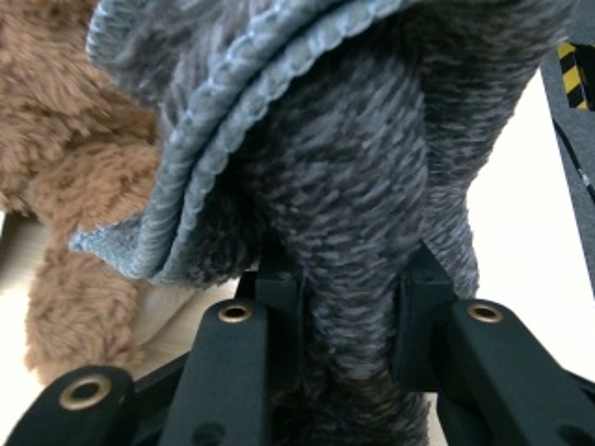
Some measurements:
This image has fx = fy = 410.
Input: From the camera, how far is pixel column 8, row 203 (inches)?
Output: ~7.2in.
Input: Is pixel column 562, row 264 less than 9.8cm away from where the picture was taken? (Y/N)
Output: N.
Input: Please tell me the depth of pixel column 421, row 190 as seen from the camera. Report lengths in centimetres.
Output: ~7.6cm.
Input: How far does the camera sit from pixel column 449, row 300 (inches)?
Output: ~3.0in.
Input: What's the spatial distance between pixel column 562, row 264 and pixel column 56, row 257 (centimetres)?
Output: ~23.3cm.
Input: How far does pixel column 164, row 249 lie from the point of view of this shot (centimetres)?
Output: ~7.9cm.
